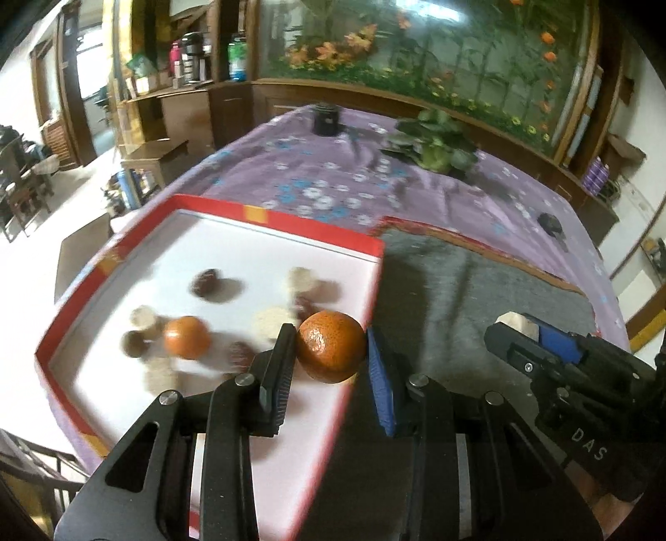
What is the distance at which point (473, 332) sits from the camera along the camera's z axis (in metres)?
0.213

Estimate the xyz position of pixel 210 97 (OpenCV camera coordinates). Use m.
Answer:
(-0.654, -0.959, 1.056)

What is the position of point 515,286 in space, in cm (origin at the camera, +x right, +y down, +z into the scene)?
(23.0, 1.8, 25.7)

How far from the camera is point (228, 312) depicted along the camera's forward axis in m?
0.197

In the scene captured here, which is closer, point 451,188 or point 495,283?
point 495,283

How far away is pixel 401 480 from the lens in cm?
13.0

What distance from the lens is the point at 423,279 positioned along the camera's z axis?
0.814 ft

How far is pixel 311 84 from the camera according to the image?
1.059 metres

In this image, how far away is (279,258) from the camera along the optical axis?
245 mm

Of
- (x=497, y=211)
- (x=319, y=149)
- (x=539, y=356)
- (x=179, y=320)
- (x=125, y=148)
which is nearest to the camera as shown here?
(x=539, y=356)

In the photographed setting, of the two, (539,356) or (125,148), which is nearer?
(539,356)

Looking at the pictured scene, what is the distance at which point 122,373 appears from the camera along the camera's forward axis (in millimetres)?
143

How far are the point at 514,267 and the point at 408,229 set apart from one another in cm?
15.8

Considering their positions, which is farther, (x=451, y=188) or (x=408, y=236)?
(x=451, y=188)

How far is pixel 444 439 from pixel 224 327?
17.7 centimetres

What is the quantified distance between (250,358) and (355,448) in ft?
0.311

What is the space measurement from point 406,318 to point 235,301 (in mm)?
148

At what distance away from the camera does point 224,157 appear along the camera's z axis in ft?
1.219

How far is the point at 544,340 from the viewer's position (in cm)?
12.1

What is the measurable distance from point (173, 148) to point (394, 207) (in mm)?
1280

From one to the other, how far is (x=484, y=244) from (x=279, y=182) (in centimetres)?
29.4

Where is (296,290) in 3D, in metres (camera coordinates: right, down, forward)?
(-0.027, 0.015, 0.201)

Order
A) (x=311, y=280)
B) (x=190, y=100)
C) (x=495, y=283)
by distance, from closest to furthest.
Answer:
(x=311, y=280)
(x=495, y=283)
(x=190, y=100)
